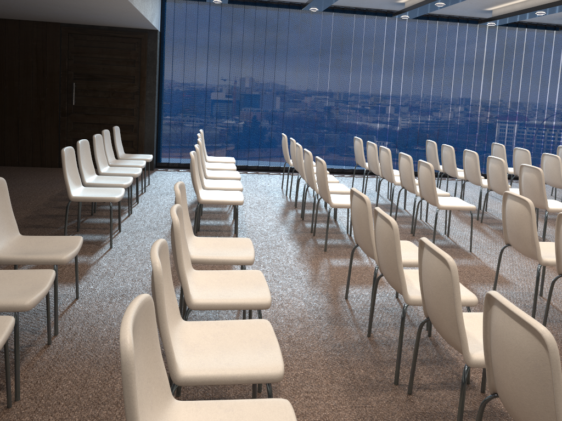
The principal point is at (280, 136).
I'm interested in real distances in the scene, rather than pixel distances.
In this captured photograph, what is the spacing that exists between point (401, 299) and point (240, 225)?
2256 millimetres

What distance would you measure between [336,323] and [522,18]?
6485mm

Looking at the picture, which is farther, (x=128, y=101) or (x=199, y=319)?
(x=128, y=101)

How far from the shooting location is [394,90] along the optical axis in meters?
9.19

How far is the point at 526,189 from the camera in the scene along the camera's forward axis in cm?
532

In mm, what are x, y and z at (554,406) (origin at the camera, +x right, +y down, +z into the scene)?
(824, 816, 1451)

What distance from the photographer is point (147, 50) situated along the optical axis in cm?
829

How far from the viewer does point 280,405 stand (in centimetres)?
166

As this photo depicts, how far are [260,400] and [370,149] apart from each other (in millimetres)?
5320

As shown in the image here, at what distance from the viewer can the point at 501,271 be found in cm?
446

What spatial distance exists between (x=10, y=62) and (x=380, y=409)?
792 cm

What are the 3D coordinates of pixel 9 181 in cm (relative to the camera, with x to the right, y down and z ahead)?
(-398, 66, 704)

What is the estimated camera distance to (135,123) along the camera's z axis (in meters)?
8.40

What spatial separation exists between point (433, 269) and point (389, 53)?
7.41 meters

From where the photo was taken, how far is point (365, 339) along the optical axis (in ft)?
10.1

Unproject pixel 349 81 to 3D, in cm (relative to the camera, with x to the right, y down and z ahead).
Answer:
(129, -104, 908)

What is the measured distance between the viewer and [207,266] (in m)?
4.17

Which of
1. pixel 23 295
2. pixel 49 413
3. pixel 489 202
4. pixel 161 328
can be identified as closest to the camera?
pixel 161 328

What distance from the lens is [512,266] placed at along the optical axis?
4611mm

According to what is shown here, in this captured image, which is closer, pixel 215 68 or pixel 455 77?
pixel 215 68

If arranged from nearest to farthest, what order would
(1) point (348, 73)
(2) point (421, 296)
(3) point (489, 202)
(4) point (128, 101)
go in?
(2) point (421, 296) → (3) point (489, 202) → (4) point (128, 101) → (1) point (348, 73)

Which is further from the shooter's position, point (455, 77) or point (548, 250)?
point (455, 77)

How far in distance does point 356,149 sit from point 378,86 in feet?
7.24
